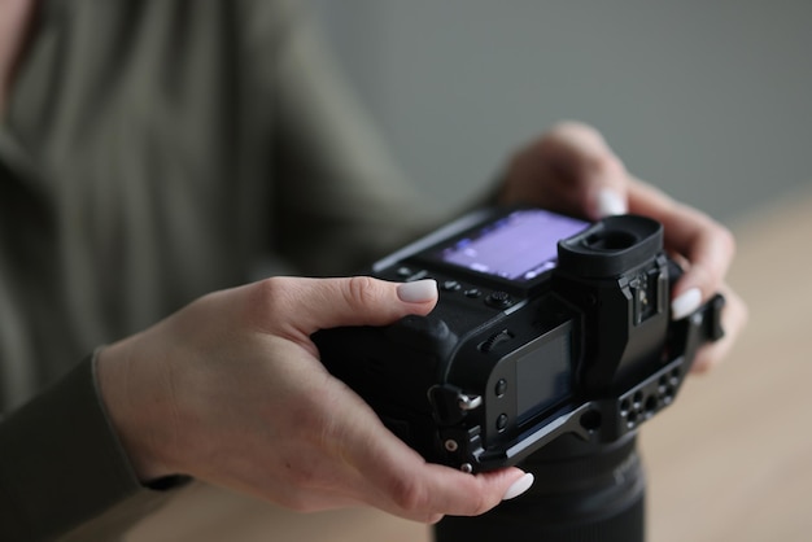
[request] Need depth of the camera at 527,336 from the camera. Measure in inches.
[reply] The camera is 23.3 inches from the camera at 527,336.
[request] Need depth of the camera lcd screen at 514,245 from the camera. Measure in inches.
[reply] The camera is 25.9 inches from the camera lcd screen at 514,245.
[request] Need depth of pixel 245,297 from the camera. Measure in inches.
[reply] The camera is 24.0 inches from pixel 245,297.
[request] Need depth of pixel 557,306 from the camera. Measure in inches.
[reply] The camera is 24.2 inches from pixel 557,306.
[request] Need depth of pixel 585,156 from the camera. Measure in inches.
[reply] The camera is 30.9 inches from pixel 585,156.
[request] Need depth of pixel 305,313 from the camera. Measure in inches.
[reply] The camera is 23.7 inches from pixel 305,313.
